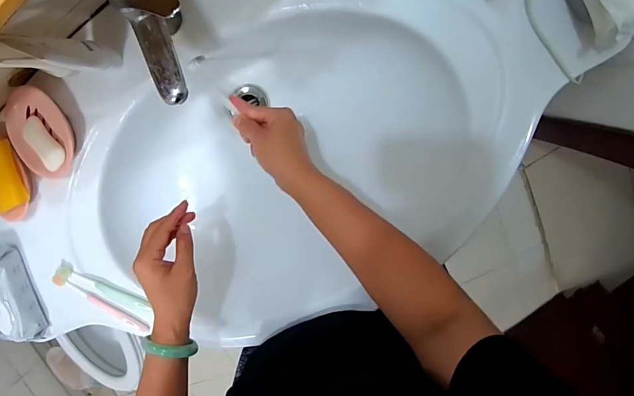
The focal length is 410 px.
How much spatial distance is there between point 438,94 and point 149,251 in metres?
0.383

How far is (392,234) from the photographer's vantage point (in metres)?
0.408

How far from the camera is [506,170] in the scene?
480mm

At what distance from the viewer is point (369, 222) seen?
1.357ft

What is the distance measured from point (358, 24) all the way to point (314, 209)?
23.8 centimetres

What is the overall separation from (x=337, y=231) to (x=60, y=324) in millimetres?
544

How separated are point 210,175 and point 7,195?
0.331 m

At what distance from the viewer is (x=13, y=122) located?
46.7 cm

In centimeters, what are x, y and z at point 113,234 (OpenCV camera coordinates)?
(-30.9, 5.5, 56.7)

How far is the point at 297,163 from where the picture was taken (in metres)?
0.441

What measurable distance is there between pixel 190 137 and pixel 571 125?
2.394 ft

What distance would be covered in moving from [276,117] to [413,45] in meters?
0.192

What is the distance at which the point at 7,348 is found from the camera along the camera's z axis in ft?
4.059

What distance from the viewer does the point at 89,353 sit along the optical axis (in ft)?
3.990

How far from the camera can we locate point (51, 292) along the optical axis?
57.8cm

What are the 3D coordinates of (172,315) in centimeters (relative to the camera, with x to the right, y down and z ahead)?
(-15.3, 12.7, 40.7)

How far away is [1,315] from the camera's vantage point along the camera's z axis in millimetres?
533

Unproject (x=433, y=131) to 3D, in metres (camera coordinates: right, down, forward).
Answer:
(0.147, -0.081, 0.487)
